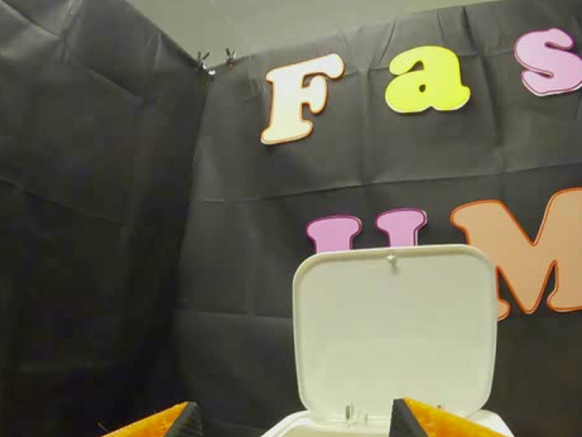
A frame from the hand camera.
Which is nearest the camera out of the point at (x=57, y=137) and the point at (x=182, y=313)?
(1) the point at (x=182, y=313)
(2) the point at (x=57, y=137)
(2) the point at (x=57, y=137)
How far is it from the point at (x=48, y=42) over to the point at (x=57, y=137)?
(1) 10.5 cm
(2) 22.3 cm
(2) 22.3 cm
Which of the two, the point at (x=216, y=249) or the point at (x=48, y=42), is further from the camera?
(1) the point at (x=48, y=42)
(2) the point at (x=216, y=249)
(2) the point at (x=216, y=249)
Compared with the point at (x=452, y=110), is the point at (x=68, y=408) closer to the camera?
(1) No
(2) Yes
(2) Yes
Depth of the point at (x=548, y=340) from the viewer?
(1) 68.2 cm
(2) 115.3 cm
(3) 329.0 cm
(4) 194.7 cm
(1) 68.2 cm
